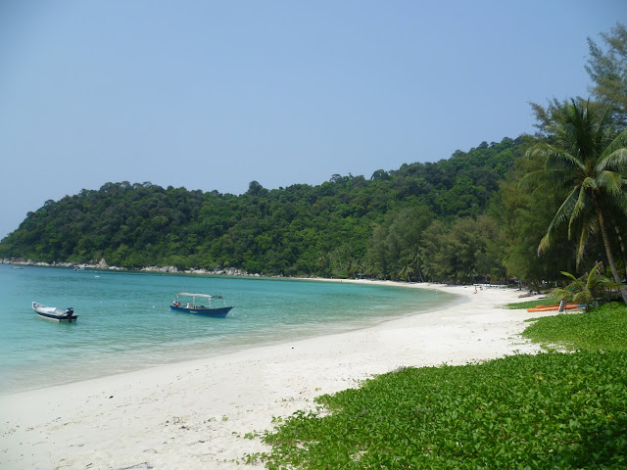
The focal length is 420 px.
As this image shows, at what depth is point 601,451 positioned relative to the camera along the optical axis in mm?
4562

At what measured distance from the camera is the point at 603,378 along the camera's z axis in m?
6.59

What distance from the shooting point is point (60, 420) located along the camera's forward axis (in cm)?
970

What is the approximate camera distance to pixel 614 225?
2125 cm

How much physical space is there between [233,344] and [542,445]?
17657 millimetres

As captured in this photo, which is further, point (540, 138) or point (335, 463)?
point (540, 138)

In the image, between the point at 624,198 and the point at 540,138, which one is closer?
the point at 624,198

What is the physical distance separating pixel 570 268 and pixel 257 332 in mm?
23257

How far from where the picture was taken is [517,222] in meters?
32.9

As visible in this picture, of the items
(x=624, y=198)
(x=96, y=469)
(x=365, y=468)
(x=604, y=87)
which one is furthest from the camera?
(x=604, y=87)

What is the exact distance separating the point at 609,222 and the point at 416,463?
23.3 m

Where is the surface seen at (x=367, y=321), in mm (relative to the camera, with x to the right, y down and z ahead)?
(3826, 6100, 29203)

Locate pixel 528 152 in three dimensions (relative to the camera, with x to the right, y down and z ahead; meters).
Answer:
(11.42, -4.40, 22.05)

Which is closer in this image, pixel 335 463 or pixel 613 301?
pixel 335 463

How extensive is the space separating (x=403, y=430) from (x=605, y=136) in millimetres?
20359

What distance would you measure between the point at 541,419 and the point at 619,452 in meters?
1.14

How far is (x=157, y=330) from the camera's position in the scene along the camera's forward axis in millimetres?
25797

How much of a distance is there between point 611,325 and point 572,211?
881 centimetres

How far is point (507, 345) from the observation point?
1427 centimetres

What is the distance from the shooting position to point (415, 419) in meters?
6.66

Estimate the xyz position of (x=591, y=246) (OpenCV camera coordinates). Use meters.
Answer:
(18.06, 0.73, 26.98)

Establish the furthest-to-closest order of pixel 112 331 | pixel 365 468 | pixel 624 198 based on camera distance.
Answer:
1. pixel 112 331
2. pixel 624 198
3. pixel 365 468

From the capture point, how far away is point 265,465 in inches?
248
